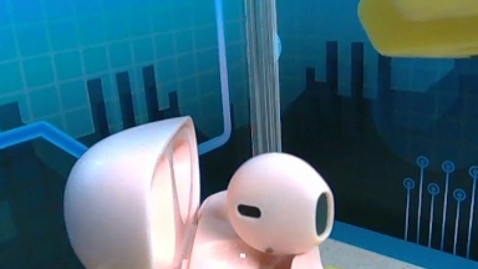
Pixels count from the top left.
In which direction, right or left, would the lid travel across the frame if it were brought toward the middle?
right
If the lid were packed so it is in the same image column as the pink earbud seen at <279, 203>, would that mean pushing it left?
no
